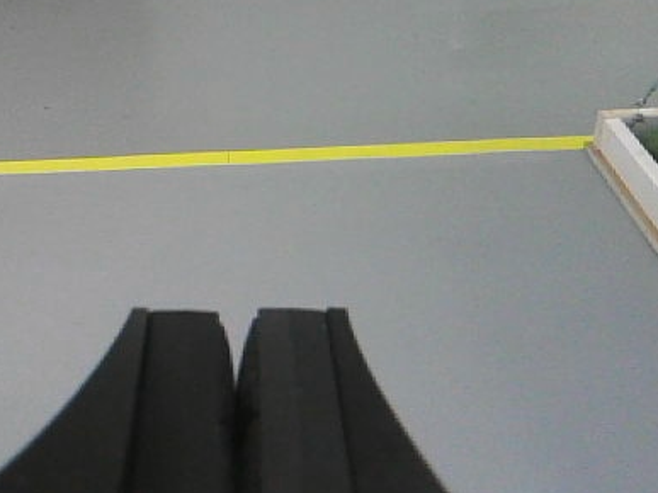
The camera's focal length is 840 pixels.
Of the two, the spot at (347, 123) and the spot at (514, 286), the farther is the spot at (347, 123).
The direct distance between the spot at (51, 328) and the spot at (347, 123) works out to 84 cm.
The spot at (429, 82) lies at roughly 207 cm from the camera.
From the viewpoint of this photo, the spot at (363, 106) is 198 cm away.
